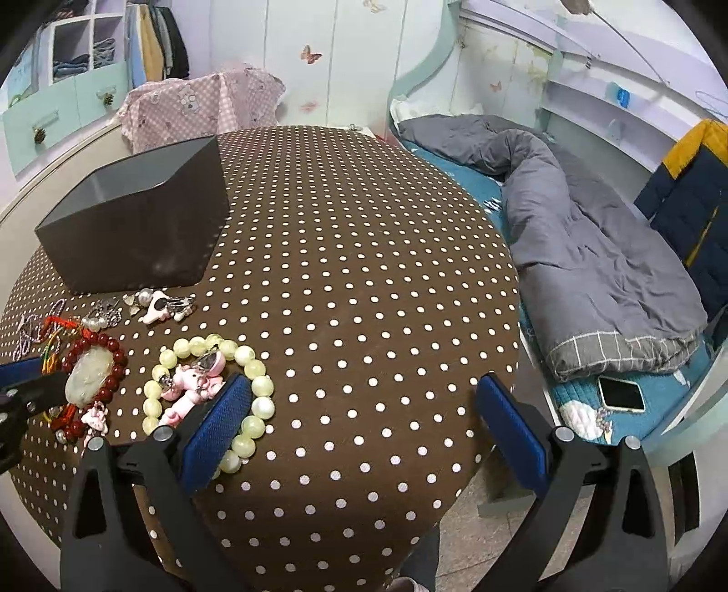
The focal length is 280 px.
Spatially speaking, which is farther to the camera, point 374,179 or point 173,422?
point 374,179

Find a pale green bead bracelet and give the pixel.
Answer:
[263, 408]

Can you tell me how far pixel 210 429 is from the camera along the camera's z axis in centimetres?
7.2

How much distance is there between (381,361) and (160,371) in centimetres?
10.6

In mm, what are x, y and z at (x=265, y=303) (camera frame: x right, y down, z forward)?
(-52, 3, 146)

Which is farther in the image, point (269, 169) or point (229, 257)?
point (269, 169)

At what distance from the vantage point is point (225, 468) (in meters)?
0.08

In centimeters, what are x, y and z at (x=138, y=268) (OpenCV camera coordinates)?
(-14.0, -1.8, 13.4)

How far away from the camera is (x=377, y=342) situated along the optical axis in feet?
0.44

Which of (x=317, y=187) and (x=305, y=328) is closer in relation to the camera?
(x=305, y=328)

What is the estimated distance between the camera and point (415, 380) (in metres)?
0.12

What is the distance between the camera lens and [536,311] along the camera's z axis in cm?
48.1

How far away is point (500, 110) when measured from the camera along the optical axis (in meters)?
1.45

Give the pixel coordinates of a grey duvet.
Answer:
(587, 246)

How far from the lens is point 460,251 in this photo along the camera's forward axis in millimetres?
190

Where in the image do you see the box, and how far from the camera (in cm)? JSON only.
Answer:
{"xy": [132, 219], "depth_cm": 11.0}

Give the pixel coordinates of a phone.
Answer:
(621,394)

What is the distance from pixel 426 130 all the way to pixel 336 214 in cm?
129.4

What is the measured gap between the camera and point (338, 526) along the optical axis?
0.251ft

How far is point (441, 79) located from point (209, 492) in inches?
77.12

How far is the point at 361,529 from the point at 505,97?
216.3 centimetres
